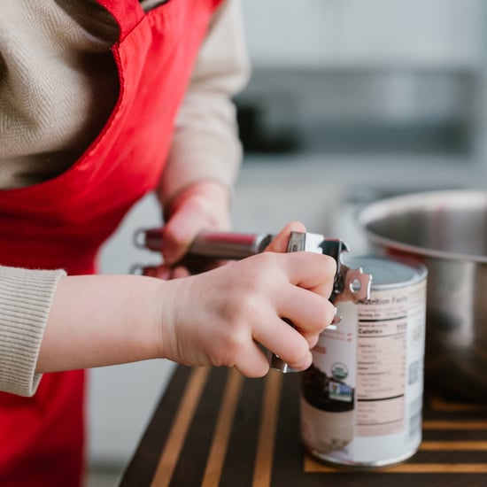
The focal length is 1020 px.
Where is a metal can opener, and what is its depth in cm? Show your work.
Position in the image: (258, 244)
Edge pixels: (135, 232), (369, 283)
Size in pixels = √((369 − 135)² + (283 − 232)²) = 239 px
Actual size ≈ 15.1 cm
Depth = focal length × actual size ÷ size in pixels = 1020 × 15.1 ÷ 239 = 64.4 cm
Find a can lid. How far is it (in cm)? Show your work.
Position in the image: (388, 269)
Edge pixels: (343, 261), (425, 276)
Size in pixels = √((425 − 343)² + (276 − 261)²) = 83 px
Actual size ≈ 5.0 cm
Depth = focal length × actual size ÷ size in pixels = 1020 × 5.0 ÷ 83 = 61.4 cm
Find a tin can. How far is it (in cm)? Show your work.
Position in the image: (369, 373)
Edge pixels: (346, 465), (398, 261)
Size in pixels = √((398 − 346)² + (465 − 261)²) = 211 px
Actual size ≈ 12.3 cm
Depth = focal length × actual size ÷ size in pixels = 1020 × 12.3 ÷ 211 = 59.5 cm
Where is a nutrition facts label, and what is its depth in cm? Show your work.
Position in the image: (382, 359)
Edge pixels: (375, 434), (390, 290)
Size in pixels = √((390 − 375)² + (434 − 290)²) = 145 px
Actual size ≈ 8.4 cm
Depth = focal length × actual size ÷ size in pixels = 1020 × 8.4 ÷ 145 = 59.1 cm
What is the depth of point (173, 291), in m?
0.56
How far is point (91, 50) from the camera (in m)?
0.63
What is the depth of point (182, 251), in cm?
70.9
